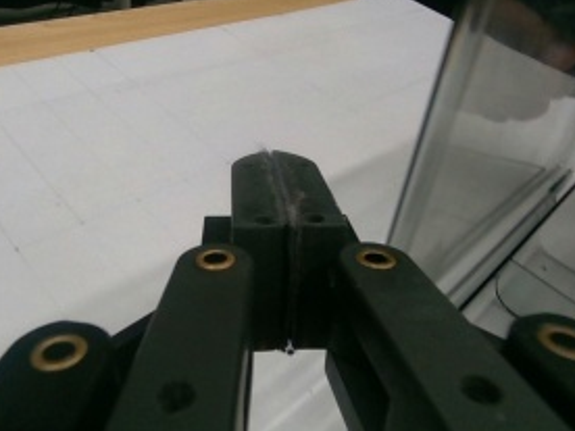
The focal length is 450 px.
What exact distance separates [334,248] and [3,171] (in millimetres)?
201

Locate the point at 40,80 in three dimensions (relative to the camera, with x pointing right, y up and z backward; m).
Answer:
(-0.160, 0.088, -0.279)

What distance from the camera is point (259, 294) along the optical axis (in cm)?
8.6

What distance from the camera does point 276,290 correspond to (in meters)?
0.087

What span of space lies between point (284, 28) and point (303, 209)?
1.242 ft

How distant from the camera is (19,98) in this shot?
0.260 metres

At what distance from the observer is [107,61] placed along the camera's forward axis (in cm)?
31.4

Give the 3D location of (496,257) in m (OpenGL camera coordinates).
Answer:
(0.082, -0.016, -0.186)

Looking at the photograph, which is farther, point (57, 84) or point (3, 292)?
point (57, 84)

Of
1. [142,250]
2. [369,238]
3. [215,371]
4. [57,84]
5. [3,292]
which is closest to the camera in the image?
[215,371]

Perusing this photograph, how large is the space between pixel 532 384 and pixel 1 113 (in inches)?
11.14

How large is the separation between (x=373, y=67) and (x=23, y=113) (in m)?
0.285

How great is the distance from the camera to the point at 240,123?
296 millimetres

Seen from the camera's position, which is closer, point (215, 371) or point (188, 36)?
point (215, 371)

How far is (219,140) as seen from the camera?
0.908 feet

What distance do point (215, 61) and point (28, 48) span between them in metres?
0.139

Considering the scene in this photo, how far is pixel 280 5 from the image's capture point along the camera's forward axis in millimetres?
486

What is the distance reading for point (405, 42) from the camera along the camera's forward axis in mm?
466

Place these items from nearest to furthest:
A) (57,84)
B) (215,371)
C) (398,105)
1. (215,371)
2. (57,84)
3. (398,105)

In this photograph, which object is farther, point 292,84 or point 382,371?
point 292,84

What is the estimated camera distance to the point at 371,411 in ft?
0.236

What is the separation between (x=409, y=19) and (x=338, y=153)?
11.85 inches

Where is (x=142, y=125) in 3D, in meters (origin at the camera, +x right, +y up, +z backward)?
(-0.089, 0.055, -0.270)
